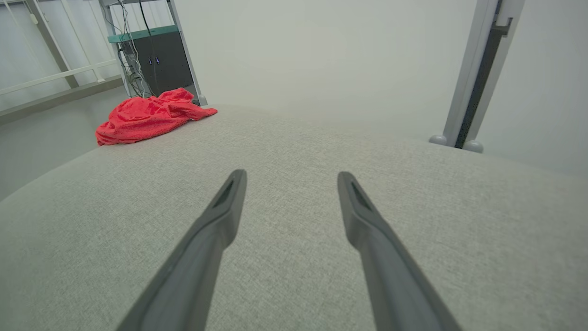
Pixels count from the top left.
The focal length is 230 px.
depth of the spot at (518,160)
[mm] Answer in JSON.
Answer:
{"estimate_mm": 515}
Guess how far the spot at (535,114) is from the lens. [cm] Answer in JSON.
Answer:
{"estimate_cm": 45.9}
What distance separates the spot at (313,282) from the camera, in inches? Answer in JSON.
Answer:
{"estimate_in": 6.7}
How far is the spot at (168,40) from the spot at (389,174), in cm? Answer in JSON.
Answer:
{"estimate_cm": 257.5}
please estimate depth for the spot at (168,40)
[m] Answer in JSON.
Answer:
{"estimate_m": 2.150}
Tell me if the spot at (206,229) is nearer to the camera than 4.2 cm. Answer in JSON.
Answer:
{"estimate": false}
